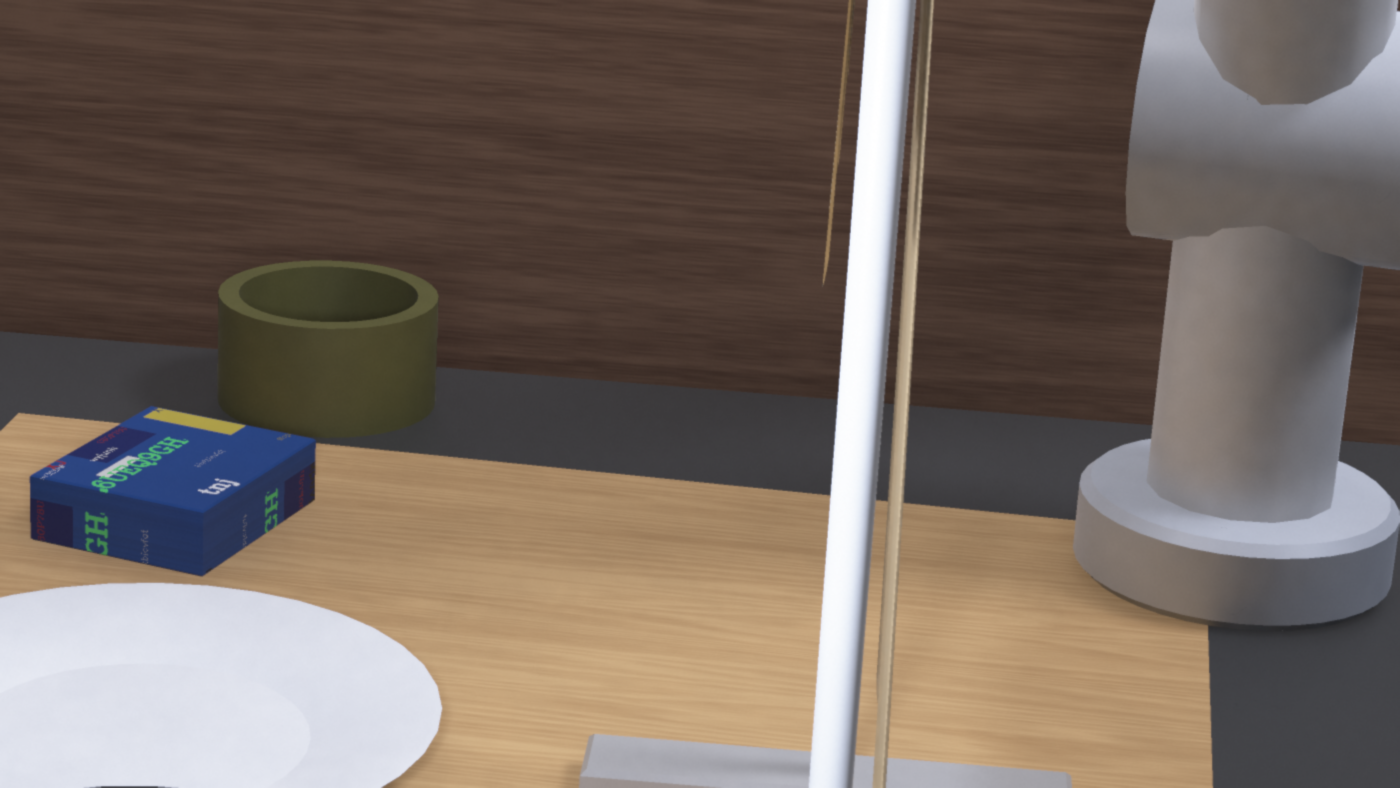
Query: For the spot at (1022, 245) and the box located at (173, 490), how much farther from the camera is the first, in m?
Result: 0.47
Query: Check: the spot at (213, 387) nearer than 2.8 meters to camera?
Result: yep
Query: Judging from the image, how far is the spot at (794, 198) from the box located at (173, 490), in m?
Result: 0.55
